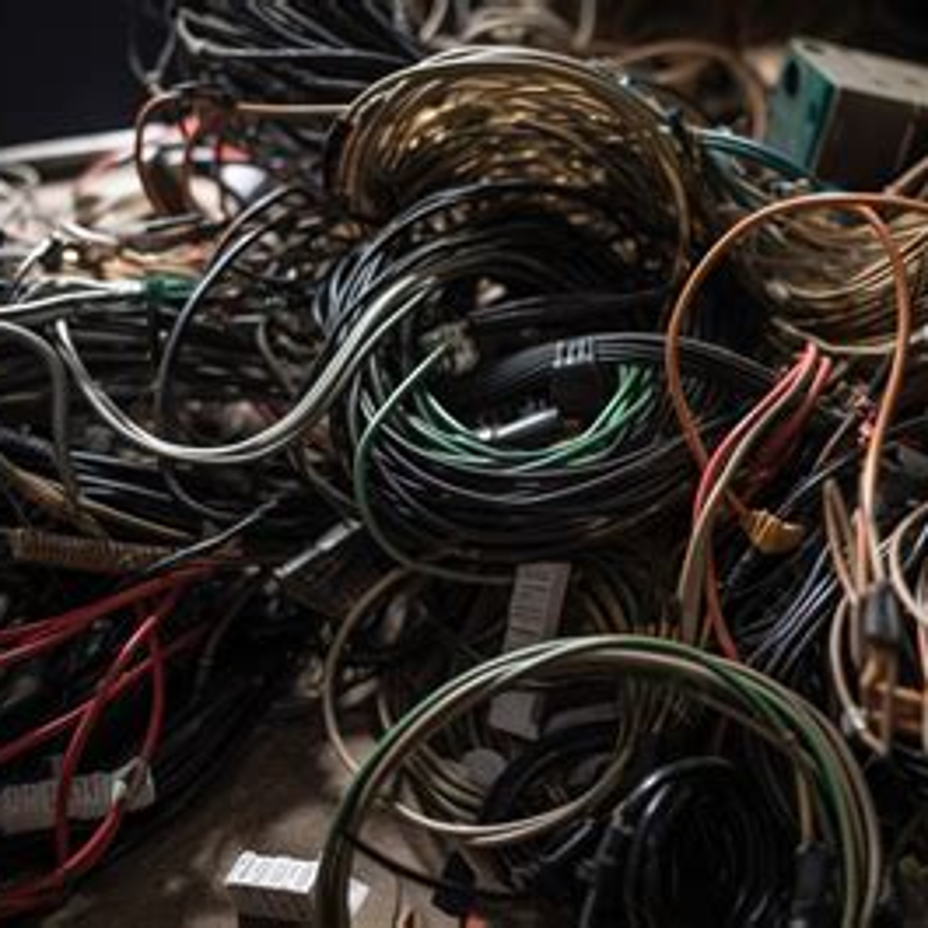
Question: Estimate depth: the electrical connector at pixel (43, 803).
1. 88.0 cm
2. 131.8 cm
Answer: 2

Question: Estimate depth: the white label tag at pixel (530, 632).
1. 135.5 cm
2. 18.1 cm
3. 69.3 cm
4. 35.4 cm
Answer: 1

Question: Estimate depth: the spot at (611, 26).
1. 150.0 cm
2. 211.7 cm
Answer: 2

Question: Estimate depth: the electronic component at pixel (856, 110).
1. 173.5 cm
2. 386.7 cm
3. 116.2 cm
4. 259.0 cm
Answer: 1

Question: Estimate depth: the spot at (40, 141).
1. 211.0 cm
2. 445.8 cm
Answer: 1

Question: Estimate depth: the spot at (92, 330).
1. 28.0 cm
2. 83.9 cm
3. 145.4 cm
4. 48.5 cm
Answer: 3

